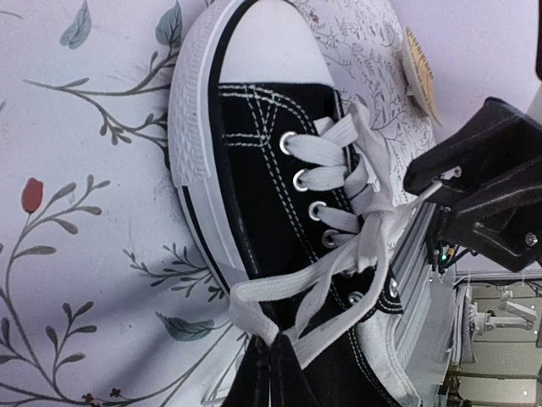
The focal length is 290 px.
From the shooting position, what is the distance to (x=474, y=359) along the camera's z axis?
56.4 centimetres

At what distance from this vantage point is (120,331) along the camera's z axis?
88mm

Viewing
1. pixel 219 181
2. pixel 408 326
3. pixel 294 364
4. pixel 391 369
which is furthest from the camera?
pixel 408 326

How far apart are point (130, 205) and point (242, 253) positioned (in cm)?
4.5

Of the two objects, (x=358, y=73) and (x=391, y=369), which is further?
(x=358, y=73)

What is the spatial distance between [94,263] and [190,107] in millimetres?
64

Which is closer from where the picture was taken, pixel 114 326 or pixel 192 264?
pixel 114 326

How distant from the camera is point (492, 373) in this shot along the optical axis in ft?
10.130

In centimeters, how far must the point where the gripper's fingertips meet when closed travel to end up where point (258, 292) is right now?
2.0

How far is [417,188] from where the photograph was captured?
0.109 metres

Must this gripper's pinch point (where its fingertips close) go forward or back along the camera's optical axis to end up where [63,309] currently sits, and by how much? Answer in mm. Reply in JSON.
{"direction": "back", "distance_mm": 19}

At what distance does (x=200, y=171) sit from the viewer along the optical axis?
0.099 m

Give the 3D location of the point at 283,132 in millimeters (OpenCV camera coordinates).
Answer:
(6, -26, 109)

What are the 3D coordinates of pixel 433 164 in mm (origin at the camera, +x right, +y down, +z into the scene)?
(67, -14, 104)

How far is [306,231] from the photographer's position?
0.413 ft

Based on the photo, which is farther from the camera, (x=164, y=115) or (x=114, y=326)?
(x=164, y=115)

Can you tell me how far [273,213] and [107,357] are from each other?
0.084m

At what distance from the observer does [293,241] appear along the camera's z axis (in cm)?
12.1

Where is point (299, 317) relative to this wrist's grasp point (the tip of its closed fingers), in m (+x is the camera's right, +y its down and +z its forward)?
(0.012, -0.006, 0.012)

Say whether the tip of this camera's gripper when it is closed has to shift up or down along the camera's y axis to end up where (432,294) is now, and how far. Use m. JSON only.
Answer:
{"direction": "down", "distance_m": 0.110}

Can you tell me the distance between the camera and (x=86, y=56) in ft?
0.283

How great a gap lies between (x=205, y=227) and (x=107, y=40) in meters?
0.087

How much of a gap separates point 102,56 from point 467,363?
3.052 feet

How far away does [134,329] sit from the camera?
0.092 meters

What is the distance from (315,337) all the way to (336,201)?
58mm

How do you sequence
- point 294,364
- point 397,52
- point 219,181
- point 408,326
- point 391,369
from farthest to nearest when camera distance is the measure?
point 397,52 > point 408,326 > point 391,369 > point 219,181 > point 294,364

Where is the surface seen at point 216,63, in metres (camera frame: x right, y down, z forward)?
(-0.019, -0.049, 0.095)
